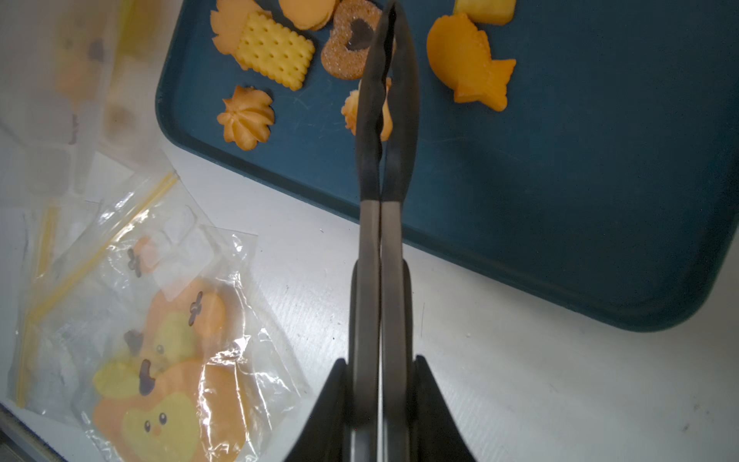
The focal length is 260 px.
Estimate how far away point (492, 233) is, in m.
0.167
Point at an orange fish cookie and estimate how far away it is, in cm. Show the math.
Position in the image: (458, 47)
Edges: (430, 30), (507, 100)
Span in pixels = √((507 - 430)² + (100 - 30)²) = 104 px
Physical span ≈ 6.3 cm
Distance = focal length × physical span / span in pixels = 260 × 6.3 / 104 = 15.8 cm
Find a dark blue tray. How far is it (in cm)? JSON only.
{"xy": [575, 195], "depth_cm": 16.0}
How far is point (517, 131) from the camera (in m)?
0.166
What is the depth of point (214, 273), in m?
0.202
